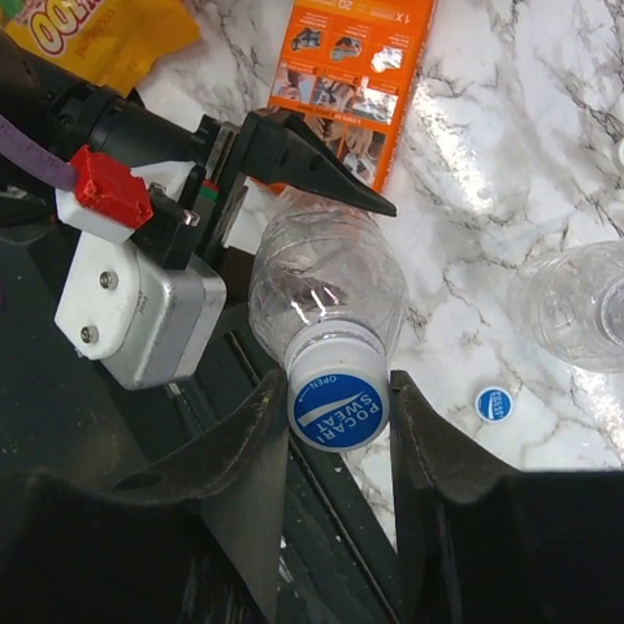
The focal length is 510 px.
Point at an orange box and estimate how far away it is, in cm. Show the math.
Pixel: (351, 52)
Opposite edges: (279, 61), (410, 96)
Size in pixels = sqrt((410 - 279)^2 + (96 - 61)^2) = 136 px
Physical size: about 10.2 cm
Distance from the camera = focal length * physical size / size in pixels = 510 * 10.2 / 136 = 38.2 cm
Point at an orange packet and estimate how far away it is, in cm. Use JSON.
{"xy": [108, 42], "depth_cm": 38.0}
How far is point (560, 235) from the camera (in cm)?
38.5
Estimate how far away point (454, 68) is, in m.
0.39
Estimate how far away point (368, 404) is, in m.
0.14
